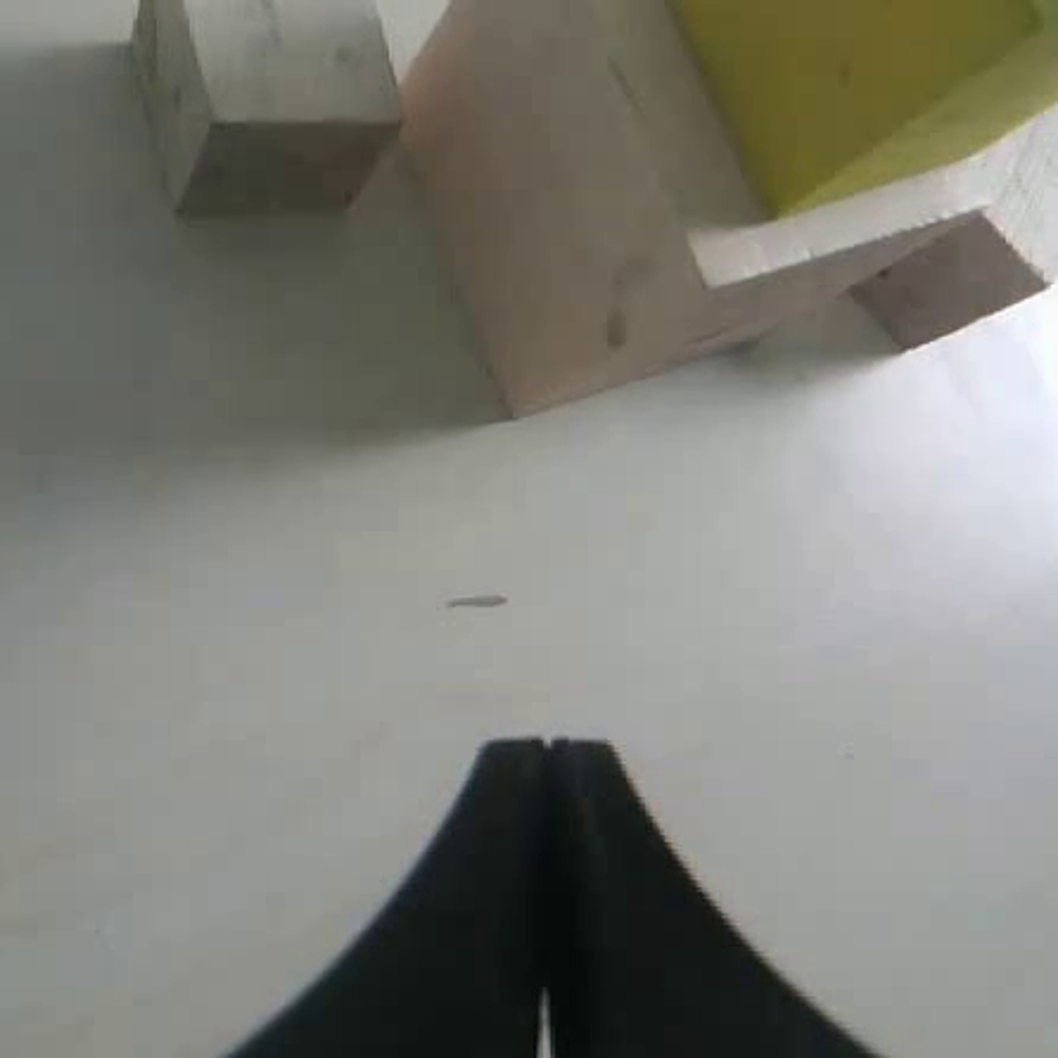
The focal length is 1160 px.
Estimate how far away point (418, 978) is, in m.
0.075
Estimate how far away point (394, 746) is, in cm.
23.9
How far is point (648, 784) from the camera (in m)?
0.264
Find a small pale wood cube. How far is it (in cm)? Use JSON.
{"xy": [269, 93], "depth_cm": 21.5}
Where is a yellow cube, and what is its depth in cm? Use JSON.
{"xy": [848, 96], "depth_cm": 17.8}
